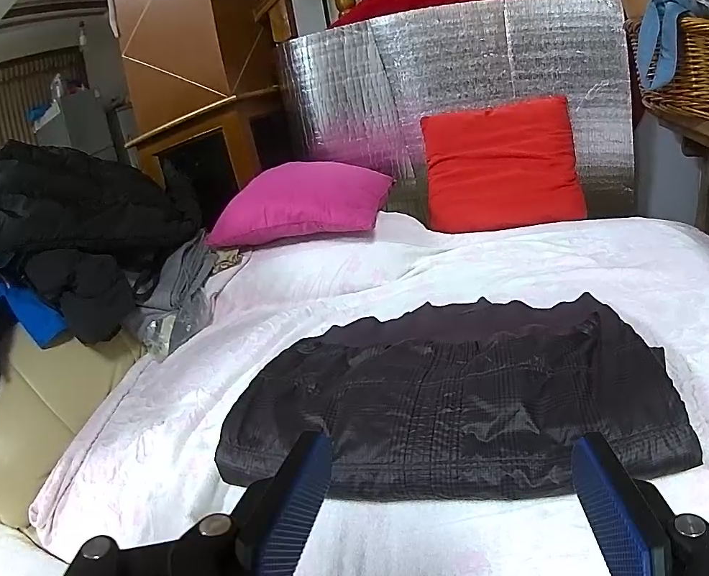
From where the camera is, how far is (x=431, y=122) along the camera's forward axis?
1.154m

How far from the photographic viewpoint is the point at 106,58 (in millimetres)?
4063

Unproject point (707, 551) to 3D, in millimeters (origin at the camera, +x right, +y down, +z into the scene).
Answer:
(60, 47, 49)

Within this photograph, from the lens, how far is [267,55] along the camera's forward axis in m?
1.262

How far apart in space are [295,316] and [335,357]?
251mm

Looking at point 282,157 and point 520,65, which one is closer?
point 520,65

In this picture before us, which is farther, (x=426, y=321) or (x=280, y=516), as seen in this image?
(x=426, y=321)

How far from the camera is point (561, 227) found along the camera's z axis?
0.895 meters

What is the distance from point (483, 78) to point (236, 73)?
2.245 ft

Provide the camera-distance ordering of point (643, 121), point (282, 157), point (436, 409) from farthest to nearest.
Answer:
point (282, 157) > point (643, 121) > point (436, 409)

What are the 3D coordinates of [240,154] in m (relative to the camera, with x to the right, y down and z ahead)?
(-0.330, -0.370, 1.179)

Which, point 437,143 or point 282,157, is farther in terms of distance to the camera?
point 282,157

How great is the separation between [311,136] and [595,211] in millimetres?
875

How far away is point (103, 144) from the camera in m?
3.955

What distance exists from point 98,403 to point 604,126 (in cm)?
138.5

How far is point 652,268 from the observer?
64.7cm

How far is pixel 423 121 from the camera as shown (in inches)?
45.93

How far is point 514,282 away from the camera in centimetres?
72.7

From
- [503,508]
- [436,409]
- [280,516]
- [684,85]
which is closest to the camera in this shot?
[280,516]

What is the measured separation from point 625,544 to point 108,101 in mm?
5488

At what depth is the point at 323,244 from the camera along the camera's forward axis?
941 millimetres

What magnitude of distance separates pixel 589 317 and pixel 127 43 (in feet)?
4.683

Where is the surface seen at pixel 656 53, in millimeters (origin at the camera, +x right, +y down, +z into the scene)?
(539, -467, 606)
